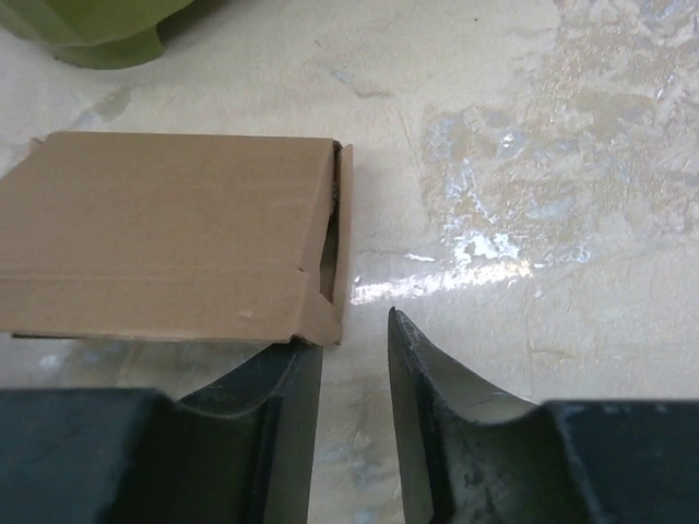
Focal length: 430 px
1. Checking: how far is the spot at <51, 249> from my camera right now in centimetres? Leave out the unit.
13.0
2. I want the one farther from the camera, the spot at <294, 23> or the spot at <582, 313>.
spot at <294, 23>
3. From where the camera is, is the spot at <333, 346> the more distant one compared to the spot at <437, 429>?
yes
4. Checking: how far is the spot at <370, 284> from my camera right now in centimetres? Leave out the unit.
19.2
5. How far is the spot at <628, 362> from me, looking through this camera in centimetres? Leave out the unit.
18.4
6. I need the actual distance from the spot at <333, 346> to the spot at <437, 429>, not the on-screen one. Use centimetres. Leave out the unit.
13.2
